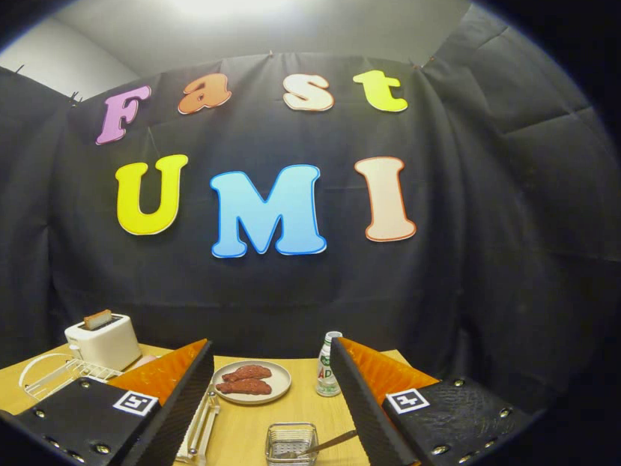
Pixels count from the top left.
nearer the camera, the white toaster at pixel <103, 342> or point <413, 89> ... The white toaster at pixel <103, 342>.
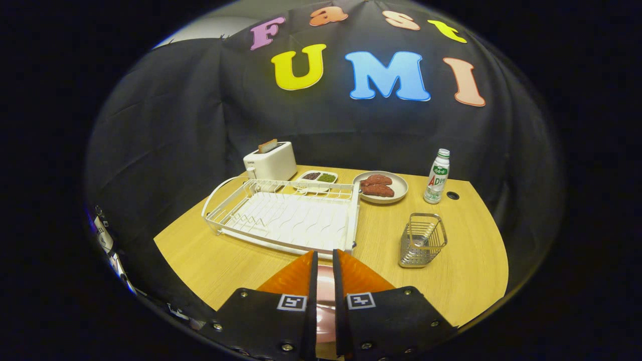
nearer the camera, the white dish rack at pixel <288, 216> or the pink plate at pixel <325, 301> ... The pink plate.
